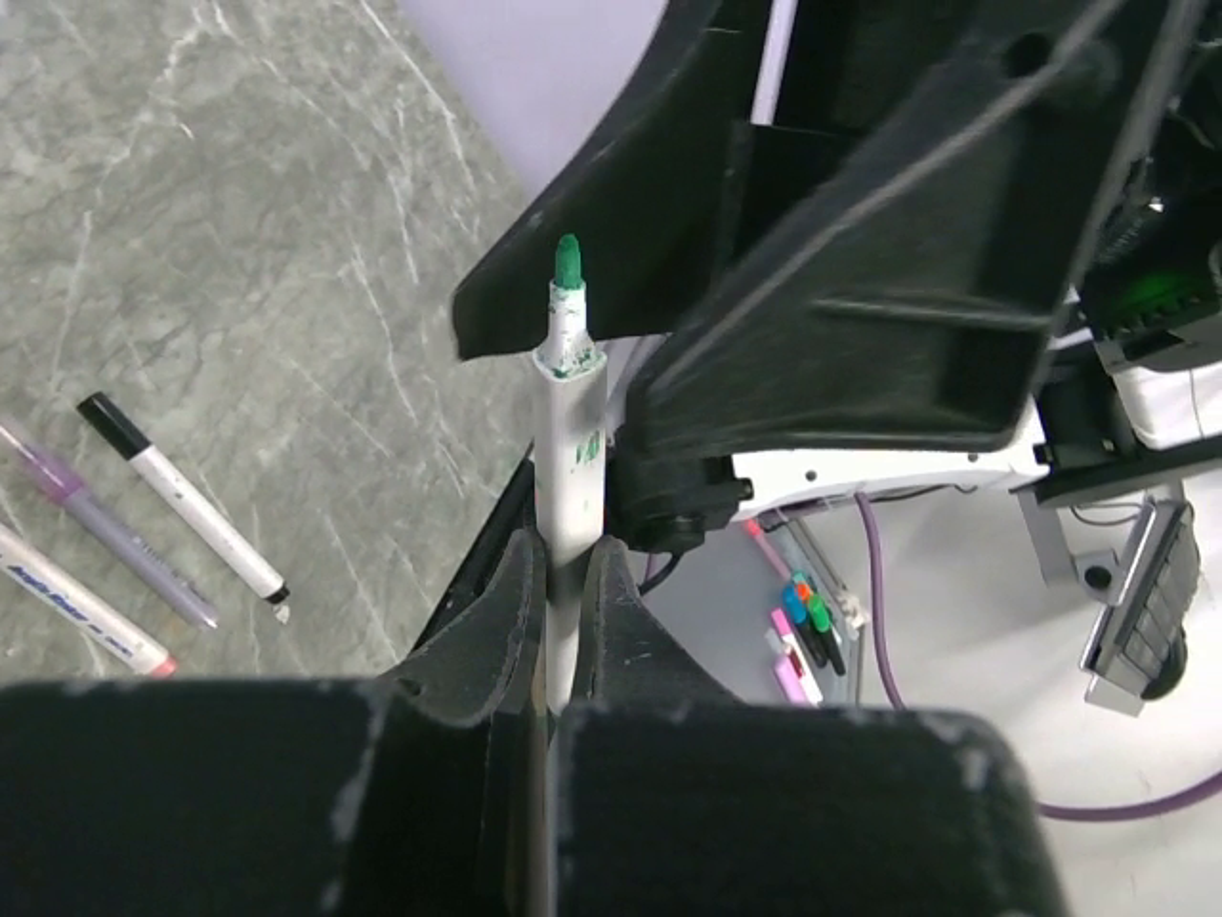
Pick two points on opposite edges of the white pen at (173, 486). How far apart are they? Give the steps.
True size: about 12.3 cm
Edge pixels: (87, 398), (284, 601)
Size in pixels = sqrt((284 - 87)^2 + (601 - 398)^2) = 283 px
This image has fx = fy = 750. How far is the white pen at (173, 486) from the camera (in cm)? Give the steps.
Distance from the camera = focal length * true size / size in pixels = 750 * 12.3 / 283 = 32.6 cm
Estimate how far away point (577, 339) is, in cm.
11.5
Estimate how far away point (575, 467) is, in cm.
12.5
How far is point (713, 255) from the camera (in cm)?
17.6
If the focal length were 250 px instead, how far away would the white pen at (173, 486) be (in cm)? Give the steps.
Distance from the camera = focal length * true size / size in pixels = 250 * 12.3 / 283 = 10.9 cm
